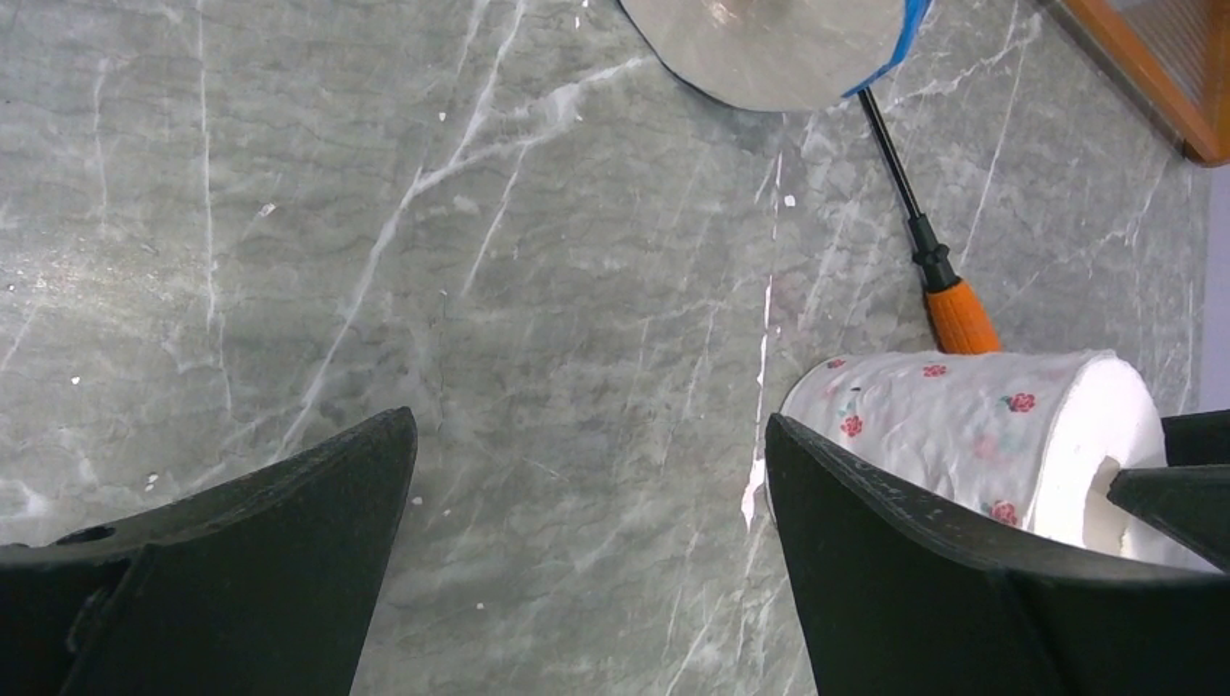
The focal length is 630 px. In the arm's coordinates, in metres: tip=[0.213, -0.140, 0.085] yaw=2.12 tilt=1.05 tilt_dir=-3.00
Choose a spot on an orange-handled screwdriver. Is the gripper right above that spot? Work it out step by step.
Orange-handled screwdriver: pixel (966, 337)
Where the gripper would land: (468, 408)
Offset right in the picture ≈ 0.272 m
Offset up in the picture ≈ 0.033 m
Picture right, in the arm's axes = (cos(yaw), sin(yaw)) = (cos(2.12), sin(2.12)) = (-0.522, 0.853)
Picture up, in the arm's axes = (-sin(yaw), cos(yaw)) = (-0.853, -0.522)
Move = offset right * picture right + offset up * picture up = 0.272 * (-0.522, 0.853) + 0.033 * (-0.853, -0.522) = (-0.170, 0.215) m
Target = tip + move = (0.213, -0.140) + (-0.170, 0.215) = (0.043, 0.075) m
Distance to move = sqrt((-0.170)^2 + 0.215^2) = 0.274 m
Lined up (within 0.02 m)? 0.274 >= 0.02, so no
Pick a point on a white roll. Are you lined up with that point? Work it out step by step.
White roll: pixel (1010, 431)
Where the gripper would land: (468, 408)
Offset right in the picture ≈ 0.144 m
Offset up in the picture ≈ -0.006 m
Picture right, in the arm's axes = (cos(yaw), sin(yaw)) = (cos(2.12), sin(2.12)) = (-0.522, 0.853)
Picture up, in the arm's axes = (-sin(yaw), cos(yaw)) = (-0.853, -0.522)
Move = offset right * picture right + offset up * picture up = 0.144 * (-0.522, 0.853) + (-0.006) * (-0.853, -0.522) = (-0.070, 0.126) m
Target = tip + move = (0.213, -0.140) + (-0.070, 0.126) = (0.143, -0.014) m
Distance to move = sqrt((-0.070)^2 + 0.126^2) = 0.144 m
Lined up (within 0.02 m)? 0.144 >= 0.02, so no
